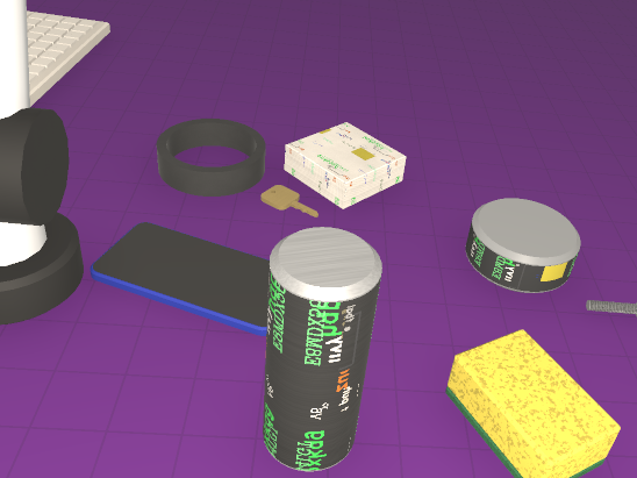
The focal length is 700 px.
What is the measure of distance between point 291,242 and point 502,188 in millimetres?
358

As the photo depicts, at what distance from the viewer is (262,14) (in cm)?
94.0

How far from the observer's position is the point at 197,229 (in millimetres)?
556

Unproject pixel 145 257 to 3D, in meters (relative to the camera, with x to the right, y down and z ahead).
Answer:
(-0.123, 0.013, 0.513)

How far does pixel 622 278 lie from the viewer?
1.784ft

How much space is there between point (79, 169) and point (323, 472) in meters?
0.36

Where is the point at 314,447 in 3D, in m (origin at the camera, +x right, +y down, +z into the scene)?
(-0.002, 0.110, 0.372)

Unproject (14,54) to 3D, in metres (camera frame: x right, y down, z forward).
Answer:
(-0.171, -0.105, 0.409)

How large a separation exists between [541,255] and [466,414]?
0.14 m

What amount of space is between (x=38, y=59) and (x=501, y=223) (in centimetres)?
50.2

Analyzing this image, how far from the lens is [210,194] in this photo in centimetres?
59.2

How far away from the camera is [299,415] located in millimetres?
358

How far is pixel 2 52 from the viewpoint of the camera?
15.81 inches

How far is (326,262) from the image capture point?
32.4 cm

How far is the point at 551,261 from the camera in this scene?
0.50m

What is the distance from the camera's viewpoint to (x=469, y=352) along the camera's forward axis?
420 millimetres
